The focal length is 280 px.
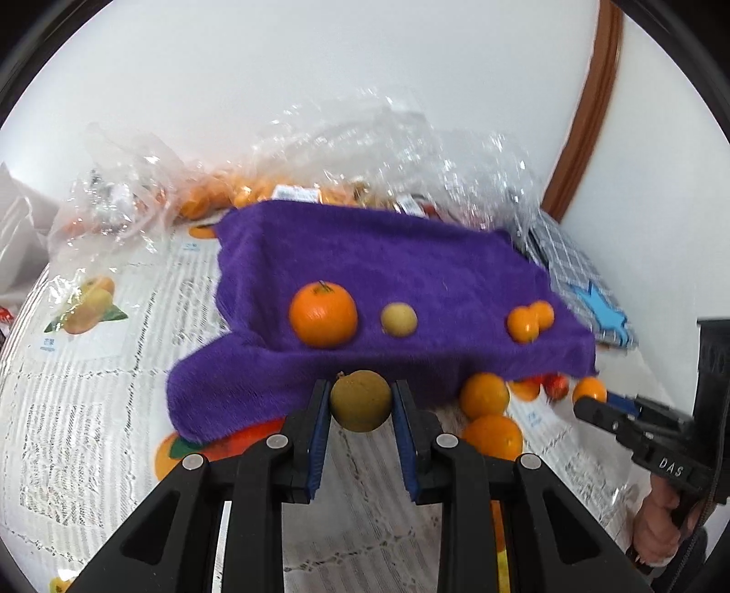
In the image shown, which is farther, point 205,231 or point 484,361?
point 205,231

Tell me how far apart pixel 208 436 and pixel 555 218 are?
32.55 inches

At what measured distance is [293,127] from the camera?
0.320m

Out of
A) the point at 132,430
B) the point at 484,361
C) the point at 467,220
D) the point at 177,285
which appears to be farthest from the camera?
the point at 467,220

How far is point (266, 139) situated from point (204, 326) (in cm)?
28.2

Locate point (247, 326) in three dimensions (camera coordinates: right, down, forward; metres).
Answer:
(-0.059, 0.006, 0.139)

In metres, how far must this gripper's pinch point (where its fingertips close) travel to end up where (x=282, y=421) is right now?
0.050

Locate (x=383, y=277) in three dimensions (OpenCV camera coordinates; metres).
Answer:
(0.021, -0.036, 0.265)

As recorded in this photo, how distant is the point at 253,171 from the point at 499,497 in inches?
15.24

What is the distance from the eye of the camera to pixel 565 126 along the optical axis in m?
0.439

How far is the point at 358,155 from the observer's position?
36.2 cm

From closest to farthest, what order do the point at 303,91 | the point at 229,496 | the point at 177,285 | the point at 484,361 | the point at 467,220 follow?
the point at 229,496, the point at 484,361, the point at 177,285, the point at 303,91, the point at 467,220

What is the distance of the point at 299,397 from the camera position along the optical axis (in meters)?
0.140

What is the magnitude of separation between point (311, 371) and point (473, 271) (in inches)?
10.51

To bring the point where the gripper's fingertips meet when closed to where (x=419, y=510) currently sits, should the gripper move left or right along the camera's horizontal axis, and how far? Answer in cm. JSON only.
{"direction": "right", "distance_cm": 3.1}

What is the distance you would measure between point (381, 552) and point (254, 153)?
417mm

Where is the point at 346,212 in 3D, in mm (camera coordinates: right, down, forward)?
(-16, -114, 296)

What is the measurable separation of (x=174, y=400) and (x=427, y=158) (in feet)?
1.440

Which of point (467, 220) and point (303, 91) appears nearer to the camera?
point (303, 91)

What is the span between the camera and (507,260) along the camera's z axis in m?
0.340

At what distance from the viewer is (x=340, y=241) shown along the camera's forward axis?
292 mm

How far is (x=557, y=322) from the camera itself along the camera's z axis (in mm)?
261

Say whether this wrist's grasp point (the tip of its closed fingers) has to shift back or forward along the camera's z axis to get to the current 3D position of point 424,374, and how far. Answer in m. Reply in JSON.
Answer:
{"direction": "forward", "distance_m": 0.025}

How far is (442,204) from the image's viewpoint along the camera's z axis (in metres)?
0.376

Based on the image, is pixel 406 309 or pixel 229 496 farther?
pixel 406 309

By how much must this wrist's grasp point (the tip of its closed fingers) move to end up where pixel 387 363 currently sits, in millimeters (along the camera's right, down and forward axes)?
(14, -9, 17)

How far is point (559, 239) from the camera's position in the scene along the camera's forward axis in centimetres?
43.2
